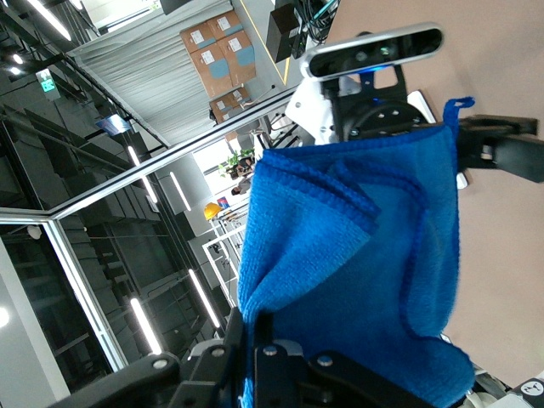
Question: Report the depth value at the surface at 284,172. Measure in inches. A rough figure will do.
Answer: about 5 inches

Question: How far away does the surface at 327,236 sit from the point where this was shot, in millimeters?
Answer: about 138 millimeters

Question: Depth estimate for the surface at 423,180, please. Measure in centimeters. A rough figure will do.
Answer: about 17 centimeters

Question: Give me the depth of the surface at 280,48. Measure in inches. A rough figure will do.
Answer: about 47 inches

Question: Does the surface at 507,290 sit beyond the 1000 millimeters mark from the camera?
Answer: no

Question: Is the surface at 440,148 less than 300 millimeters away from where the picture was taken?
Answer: yes

